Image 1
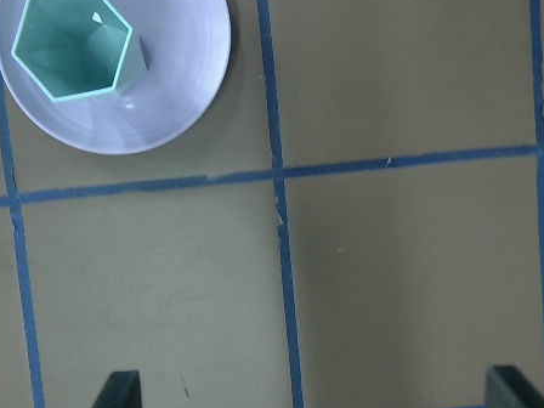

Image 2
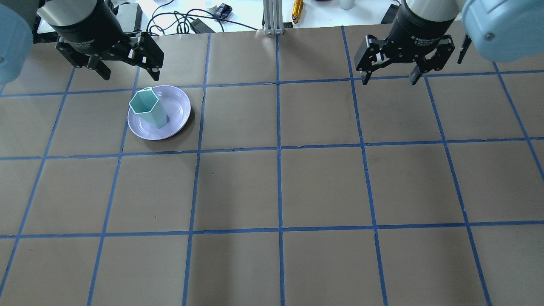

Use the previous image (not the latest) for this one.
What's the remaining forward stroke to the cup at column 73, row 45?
33.5 cm
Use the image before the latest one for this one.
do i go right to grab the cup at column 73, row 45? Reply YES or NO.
NO
